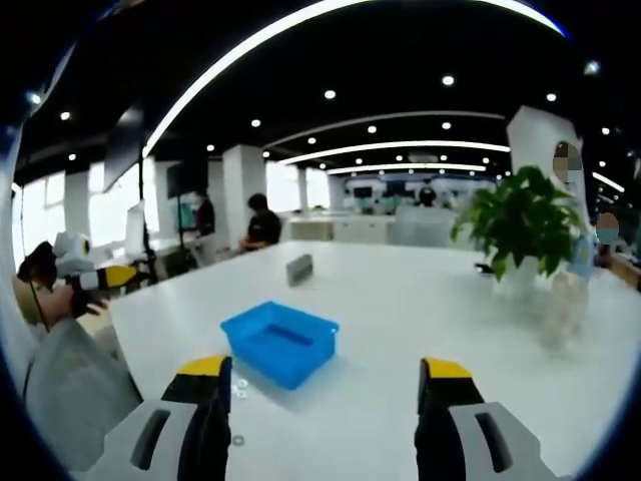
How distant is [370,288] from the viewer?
58.3 cm

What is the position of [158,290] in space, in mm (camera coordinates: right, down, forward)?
(-615, 127, 611)

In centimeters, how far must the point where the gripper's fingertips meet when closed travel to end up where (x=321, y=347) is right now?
16.2

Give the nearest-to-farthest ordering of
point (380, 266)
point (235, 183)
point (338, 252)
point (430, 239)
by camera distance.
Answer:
point (380, 266)
point (338, 252)
point (430, 239)
point (235, 183)

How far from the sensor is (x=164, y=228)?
10.906 ft

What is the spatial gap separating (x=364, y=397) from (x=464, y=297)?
399 mm

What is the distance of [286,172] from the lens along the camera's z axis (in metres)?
5.38

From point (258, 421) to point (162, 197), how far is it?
4530 mm

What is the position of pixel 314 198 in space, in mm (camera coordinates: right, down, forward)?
(-229, -1524, 5529)

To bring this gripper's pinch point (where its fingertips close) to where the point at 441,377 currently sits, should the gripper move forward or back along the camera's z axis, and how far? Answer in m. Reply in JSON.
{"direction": "back", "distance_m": 0.023}

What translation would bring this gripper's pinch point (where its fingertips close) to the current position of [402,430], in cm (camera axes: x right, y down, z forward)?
(8.4, 13.4, 4.1)

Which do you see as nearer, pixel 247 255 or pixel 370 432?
pixel 370 432

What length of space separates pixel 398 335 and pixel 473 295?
28.7 centimetres

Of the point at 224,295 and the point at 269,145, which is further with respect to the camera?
the point at 269,145

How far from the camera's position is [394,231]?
1.64 m

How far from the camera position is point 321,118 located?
324.1cm

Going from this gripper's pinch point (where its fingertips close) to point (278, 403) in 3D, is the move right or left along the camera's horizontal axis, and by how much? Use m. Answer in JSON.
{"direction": "left", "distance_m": 0.062}

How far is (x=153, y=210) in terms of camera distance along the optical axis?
3071 millimetres

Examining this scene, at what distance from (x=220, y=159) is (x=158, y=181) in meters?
1.58

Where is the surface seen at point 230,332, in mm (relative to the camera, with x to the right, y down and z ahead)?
(-148, 122, 301)

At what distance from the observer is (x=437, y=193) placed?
4.59 meters

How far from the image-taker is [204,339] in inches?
13.96

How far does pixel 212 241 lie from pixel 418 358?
2490 mm

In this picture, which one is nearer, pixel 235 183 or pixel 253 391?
pixel 253 391

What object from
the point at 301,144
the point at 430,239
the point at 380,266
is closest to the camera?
the point at 380,266

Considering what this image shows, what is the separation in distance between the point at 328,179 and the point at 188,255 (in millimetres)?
4398

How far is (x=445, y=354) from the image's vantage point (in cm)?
28.1
